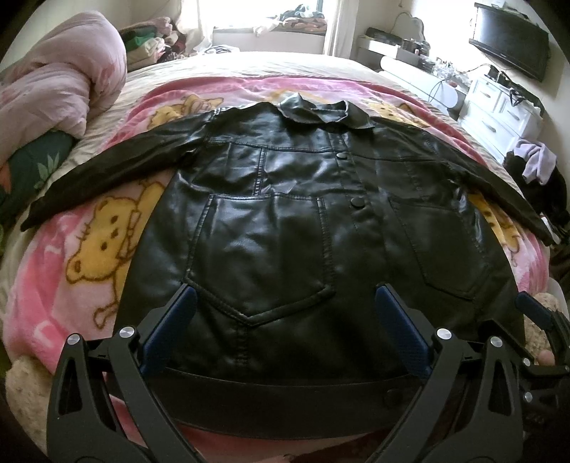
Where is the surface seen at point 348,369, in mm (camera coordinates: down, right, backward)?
(105, 47, -133)

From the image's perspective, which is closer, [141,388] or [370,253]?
[141,388]

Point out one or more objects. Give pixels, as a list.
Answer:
- pink cartoon blanket (89, 249)

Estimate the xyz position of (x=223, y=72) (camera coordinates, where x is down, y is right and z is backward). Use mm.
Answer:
(-670, -266, -755)

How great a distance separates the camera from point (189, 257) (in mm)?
186

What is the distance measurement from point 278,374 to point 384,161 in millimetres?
344

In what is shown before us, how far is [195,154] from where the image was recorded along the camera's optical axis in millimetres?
292

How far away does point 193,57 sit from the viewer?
118.4cm

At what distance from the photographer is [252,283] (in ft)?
0.57

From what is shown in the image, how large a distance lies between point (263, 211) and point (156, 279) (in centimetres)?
12.7

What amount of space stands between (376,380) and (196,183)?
11.16 inches

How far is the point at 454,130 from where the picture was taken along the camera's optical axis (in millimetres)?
467

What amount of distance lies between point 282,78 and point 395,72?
1.78 meters

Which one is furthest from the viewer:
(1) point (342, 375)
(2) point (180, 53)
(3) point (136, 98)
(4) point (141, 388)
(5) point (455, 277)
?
(2) point (180, 53)

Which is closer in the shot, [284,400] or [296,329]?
[284,400]

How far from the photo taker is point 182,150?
283 mm

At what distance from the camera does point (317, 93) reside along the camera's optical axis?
55.3 cm

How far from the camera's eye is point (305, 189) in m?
0.27
